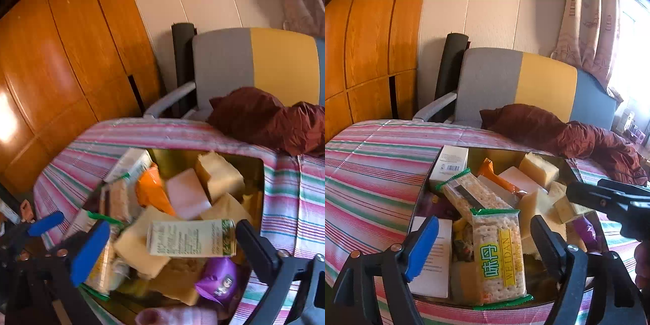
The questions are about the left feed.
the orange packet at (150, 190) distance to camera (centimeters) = 22.0
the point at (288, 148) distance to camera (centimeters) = 23.4
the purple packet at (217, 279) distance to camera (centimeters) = 10.2
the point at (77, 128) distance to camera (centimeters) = 86.3
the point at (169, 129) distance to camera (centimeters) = 45.9
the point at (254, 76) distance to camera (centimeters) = 61.5
